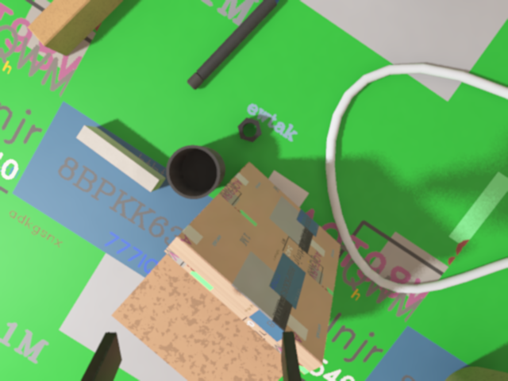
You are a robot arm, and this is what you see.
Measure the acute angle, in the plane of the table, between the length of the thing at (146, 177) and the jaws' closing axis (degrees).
36
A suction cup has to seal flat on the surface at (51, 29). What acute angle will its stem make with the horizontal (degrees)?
89
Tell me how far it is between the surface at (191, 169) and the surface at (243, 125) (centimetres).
5.2
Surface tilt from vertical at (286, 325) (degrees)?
25
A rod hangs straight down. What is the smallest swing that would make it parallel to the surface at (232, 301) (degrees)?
66
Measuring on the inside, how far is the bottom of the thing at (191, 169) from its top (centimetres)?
3.1
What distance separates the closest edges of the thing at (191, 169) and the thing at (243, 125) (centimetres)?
2.0
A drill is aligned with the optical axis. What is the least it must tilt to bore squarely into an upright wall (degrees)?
83
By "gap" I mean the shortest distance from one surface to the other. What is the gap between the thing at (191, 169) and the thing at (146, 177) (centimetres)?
1.2
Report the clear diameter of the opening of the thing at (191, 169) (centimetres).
3.2
